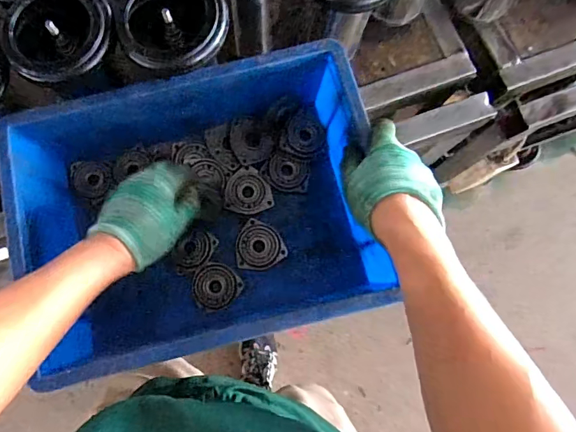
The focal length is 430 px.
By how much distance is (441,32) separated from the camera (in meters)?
0.666

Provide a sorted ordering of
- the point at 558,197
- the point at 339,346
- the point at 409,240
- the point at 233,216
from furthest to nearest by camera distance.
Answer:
1. the point at 558,197
2. the point at 339,346
3. the point at 233,216
4. the point at 409,240

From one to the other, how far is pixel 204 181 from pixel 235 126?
0.282 feet

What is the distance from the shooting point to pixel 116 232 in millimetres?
423

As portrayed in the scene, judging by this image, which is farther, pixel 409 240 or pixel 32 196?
pixel 32 196

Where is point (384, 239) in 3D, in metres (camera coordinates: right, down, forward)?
(0.087, 0.021, 0.408)

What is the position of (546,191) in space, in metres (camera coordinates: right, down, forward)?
(0.836, -0.084, 1.495)

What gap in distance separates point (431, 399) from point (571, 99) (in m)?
0.508

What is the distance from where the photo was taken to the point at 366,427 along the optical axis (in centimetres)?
129.9

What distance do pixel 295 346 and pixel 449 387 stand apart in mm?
1006

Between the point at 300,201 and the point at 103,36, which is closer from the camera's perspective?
the point at 103,36

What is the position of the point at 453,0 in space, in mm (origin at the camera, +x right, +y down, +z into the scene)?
(248, -326, 665)

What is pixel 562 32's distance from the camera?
671 mm

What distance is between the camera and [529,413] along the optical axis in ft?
1.007

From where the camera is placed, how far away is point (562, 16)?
2.226 ft

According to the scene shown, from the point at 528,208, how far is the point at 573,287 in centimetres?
29.2

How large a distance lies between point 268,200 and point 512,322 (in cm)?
121.7

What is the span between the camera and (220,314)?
557 mm

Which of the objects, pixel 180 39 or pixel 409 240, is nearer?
pixel 409 240

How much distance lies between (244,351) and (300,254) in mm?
786

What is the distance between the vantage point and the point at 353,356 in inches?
52.09

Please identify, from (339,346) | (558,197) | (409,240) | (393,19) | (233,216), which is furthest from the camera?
(558,197)

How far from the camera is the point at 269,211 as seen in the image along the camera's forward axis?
590 millimetres
